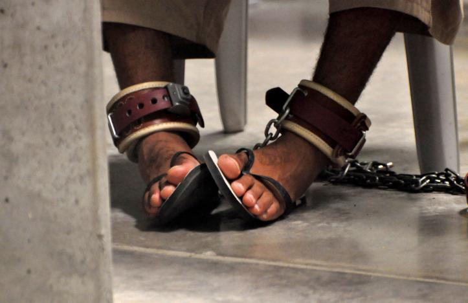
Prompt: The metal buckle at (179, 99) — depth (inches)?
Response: Maybe 76.5 inches.

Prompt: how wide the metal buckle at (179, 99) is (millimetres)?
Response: Probably around 29 millimetres.

